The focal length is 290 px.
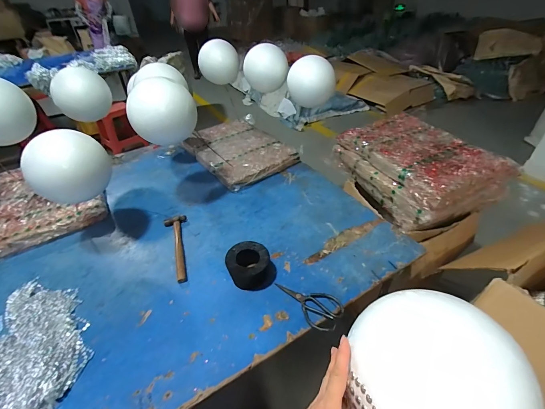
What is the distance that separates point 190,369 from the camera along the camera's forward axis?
63.8cm

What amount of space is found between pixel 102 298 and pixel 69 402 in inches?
10.06

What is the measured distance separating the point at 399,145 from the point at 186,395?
1045 millimetres

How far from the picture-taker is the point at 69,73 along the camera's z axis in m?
1.116

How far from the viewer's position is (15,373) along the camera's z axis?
2.123ft

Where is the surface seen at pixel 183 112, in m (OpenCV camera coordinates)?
(-0.272, -0.282, 0.887)

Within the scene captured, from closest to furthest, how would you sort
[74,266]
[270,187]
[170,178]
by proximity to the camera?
[74,266] < [270,187] < [170,178]

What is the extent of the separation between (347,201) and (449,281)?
0.738 metres

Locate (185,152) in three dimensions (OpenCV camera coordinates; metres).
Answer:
(-0.439, -0.261, 1.454)

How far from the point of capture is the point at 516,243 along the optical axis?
93.9 centimetres

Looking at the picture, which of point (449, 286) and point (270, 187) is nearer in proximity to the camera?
point (270, 187)

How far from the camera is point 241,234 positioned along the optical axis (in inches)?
38.01

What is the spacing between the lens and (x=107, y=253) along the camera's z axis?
940 mm

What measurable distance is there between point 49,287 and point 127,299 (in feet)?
0.810

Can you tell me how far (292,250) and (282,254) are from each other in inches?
1.52

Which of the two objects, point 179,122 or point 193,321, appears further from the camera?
point 179,122

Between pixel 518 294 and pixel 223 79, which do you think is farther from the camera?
pixel 223 79

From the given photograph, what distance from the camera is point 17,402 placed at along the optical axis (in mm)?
589

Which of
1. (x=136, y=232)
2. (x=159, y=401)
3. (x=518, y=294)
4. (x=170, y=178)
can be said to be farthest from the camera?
(x=170, y=178)

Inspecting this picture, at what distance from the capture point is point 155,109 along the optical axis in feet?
2.730

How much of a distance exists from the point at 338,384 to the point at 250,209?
0.790 m

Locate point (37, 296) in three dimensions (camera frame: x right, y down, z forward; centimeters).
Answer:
(-65.5, 25.6, 80.5)

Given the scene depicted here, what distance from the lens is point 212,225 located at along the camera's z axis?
1.008 m
